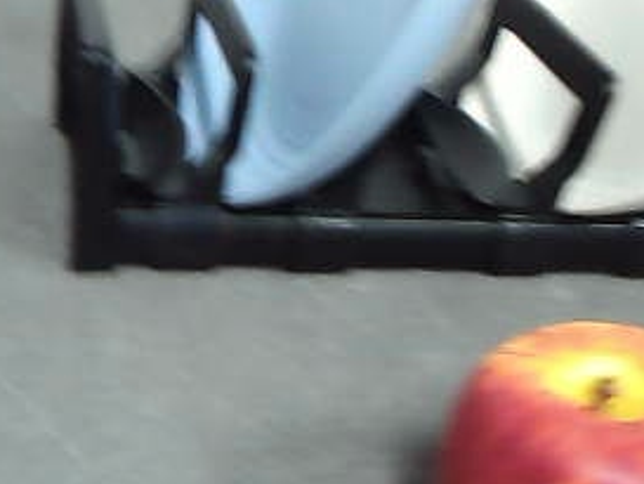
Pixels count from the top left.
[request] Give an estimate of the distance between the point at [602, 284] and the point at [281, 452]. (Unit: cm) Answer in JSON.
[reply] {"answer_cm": 17.3}
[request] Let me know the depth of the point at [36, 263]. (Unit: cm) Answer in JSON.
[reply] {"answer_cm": 36.2}
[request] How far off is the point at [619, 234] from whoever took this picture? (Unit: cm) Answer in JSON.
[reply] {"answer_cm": 42.2}
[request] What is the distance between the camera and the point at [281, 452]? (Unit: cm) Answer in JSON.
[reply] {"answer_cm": 30.7}
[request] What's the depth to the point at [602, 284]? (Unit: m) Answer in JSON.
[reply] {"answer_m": 0.424}
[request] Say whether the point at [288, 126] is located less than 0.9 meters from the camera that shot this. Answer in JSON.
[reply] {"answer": true}
